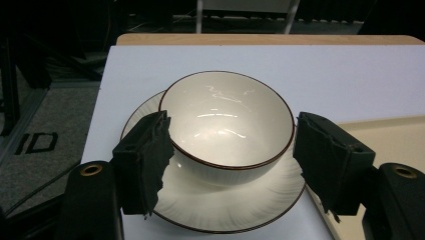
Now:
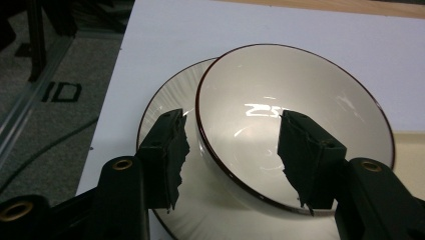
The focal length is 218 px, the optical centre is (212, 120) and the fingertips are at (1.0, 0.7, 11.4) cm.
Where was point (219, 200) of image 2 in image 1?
[196, 190]
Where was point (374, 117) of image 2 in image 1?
[287, 119]
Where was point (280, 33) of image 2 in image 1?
[229, 64]
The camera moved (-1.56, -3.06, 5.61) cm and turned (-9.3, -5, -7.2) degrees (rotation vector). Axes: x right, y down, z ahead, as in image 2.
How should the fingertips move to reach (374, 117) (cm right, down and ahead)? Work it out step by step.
In image 1: (287, 119)
Lens distortion: small
Corrected for the turn = (287, 119) rotated by (9.3, 5, 7.2) degrees = (312, 94)
Shift in x = 312 - 374 = -62 px
Pixels from centre = 312 - 212 = 100 px
Depth = (focal length * move right - pixels from centre * move ahead) / shift = (218 * (-1.56) - 100 * 5.61) / (-62) = (-340.08 - 561) / (-62) = -901.08 / (-62) = 14.5 cm
Right of the camera = (x - centre x) * depth / focal length = (374 - 212) * 14.5 / 218 = 10.8 cm
Down from the camera = (y - centre y) * depth / focal length = (117 - 120) * 14.5 / 218 = -0.2 cm
Offset = (right, down, depth) - fingertips = (10.8, -0.2, 14.5) - (1.0, 0.7, 11.4) = (9.8, -0.9, 3.1) cm
Between the fingers? no
